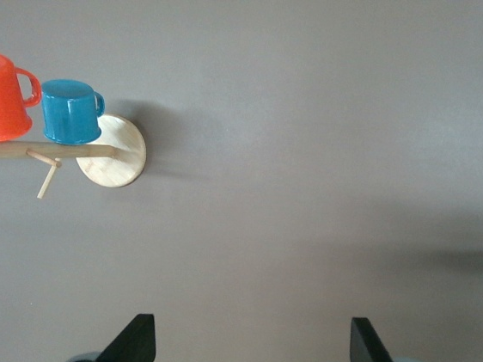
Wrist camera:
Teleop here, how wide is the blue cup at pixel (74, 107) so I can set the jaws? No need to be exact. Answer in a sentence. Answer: The span of the blue cup at pixel (74, 107) from edge to edge is 8 cm.
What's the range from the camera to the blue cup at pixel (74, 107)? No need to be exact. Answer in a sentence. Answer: The blue cup at pixel (74, 107) is at a depth of 44 cm.
